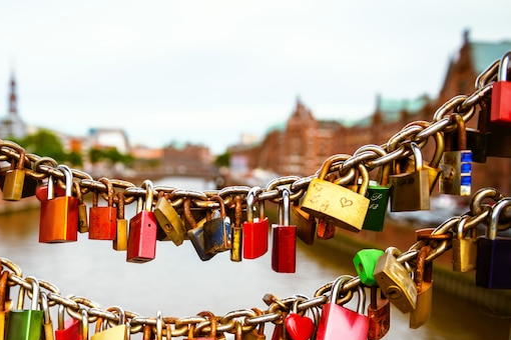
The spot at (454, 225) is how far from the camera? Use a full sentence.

The estimated depth of the spot at (454, 225) from the camera is 51.8 cm.

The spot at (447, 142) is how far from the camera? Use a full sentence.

The estimated depth of the spot at (447, 142) from the camera is 52.6 cm.

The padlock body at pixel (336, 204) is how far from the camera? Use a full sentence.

The estimated depth of the padlock body at pixel (336, 204) from the camera is 50.3 cm.

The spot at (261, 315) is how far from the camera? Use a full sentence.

The estimated depth of the spot at (261, 315) from the camera is 55.2 cm.

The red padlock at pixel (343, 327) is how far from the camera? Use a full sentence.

The estimated depth of the red padlock at pixel (343, 327) from the camera is 52.0 cm.

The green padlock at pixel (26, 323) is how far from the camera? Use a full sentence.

The estimated depth of the green padlock at pixel (26, 323) from the camera is 56.8 cm.

